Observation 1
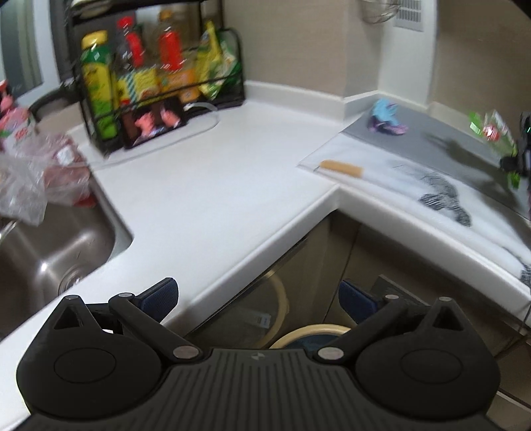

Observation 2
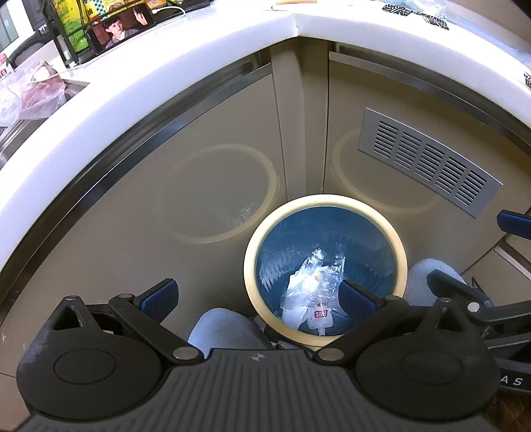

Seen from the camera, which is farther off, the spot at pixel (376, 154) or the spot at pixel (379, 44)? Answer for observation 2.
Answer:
the spot at pixel (376, 154)
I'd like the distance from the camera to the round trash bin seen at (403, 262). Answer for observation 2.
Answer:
38.1 cm
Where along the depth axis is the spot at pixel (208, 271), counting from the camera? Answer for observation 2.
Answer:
40.8 cm
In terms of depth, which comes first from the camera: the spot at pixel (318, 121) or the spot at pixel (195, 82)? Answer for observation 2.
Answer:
the spot at pixel (195, 82)
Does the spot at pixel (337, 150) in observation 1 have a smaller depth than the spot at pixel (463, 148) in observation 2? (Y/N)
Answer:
N
